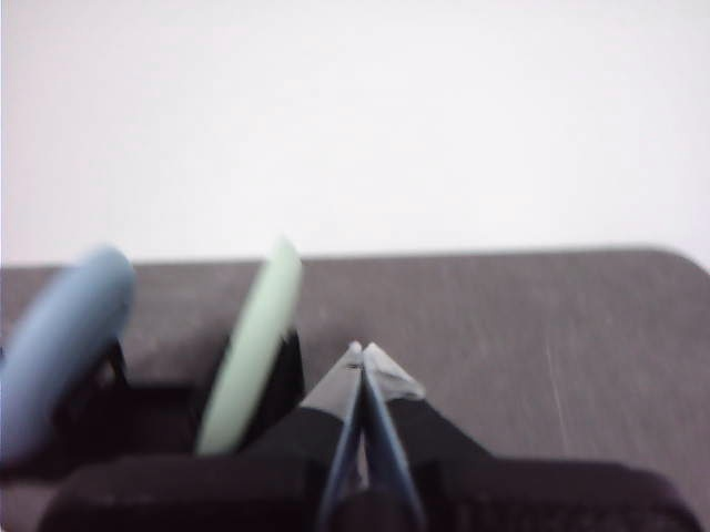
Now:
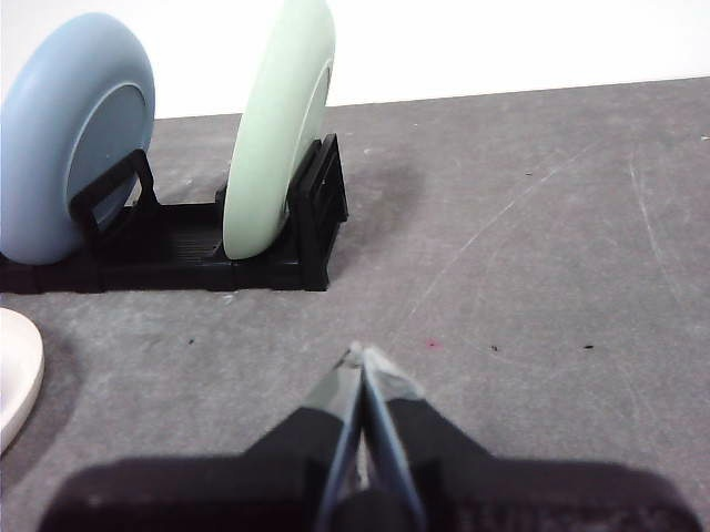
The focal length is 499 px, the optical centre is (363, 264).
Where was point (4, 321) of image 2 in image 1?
out of view
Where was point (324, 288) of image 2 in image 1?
hidden
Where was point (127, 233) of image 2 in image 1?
[96, 420]
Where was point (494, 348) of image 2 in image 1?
out of view
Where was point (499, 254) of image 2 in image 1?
hidden
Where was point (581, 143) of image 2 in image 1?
[507, 315]
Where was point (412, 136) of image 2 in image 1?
[362, 298]
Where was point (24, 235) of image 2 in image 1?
[7, 449]
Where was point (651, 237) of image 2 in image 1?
[563, 428]
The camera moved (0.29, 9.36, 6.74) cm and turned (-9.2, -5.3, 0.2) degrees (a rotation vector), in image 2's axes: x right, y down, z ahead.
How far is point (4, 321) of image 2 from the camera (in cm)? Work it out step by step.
In image 1: out of view, so can't triangulate
Estimated depth ≈ 32.9 cm
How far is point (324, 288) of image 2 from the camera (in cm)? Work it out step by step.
In image 1: hidden, so can't triangulate
Estimated depth ≈ 36.6 cm
